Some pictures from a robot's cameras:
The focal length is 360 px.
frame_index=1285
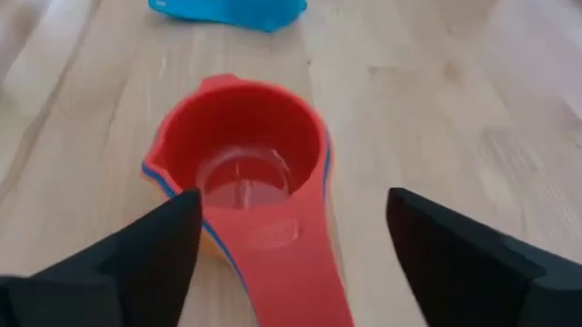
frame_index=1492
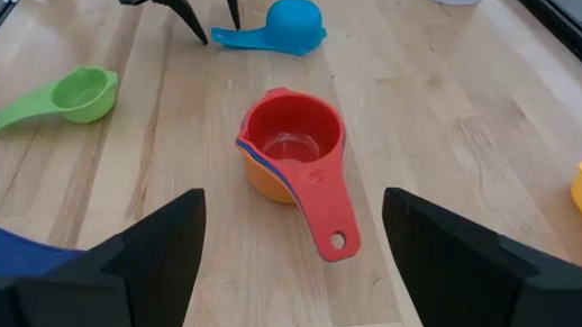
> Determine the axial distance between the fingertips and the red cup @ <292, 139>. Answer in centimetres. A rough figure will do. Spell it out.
twenty-one centimetres
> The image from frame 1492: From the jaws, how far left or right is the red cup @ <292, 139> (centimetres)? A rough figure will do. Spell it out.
two centimetres to the right
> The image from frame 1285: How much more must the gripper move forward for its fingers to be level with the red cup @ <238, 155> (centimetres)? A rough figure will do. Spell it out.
nine centimetres
